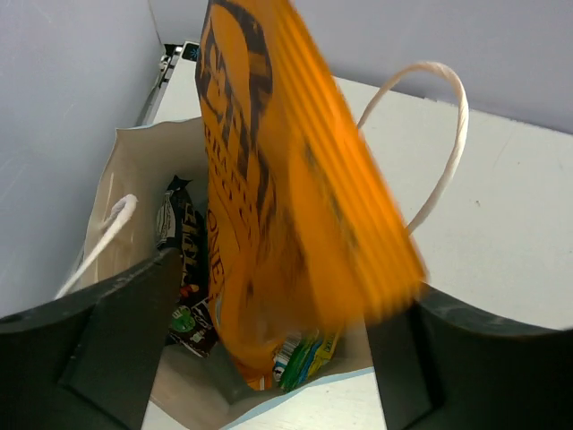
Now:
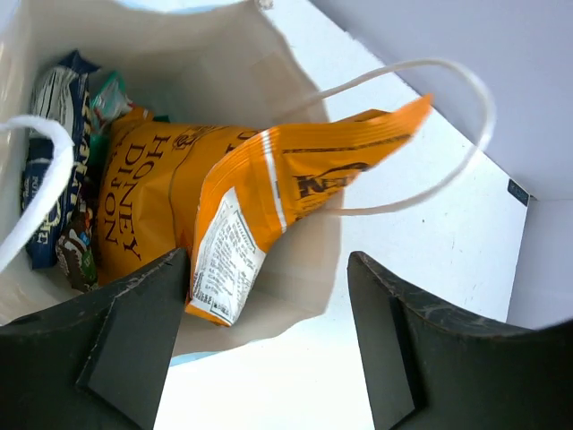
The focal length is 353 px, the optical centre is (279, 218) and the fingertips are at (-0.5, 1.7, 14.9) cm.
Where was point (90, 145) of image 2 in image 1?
[198, 243]
